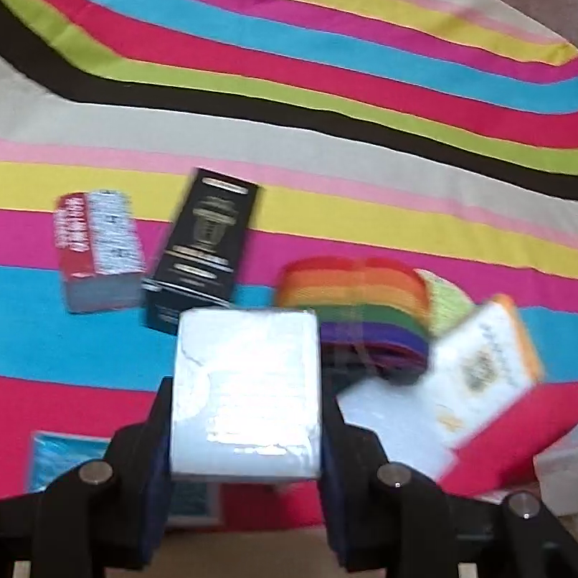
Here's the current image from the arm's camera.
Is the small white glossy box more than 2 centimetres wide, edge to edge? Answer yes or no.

yes

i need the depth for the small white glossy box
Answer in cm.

Roughly 9.8 centimetres.

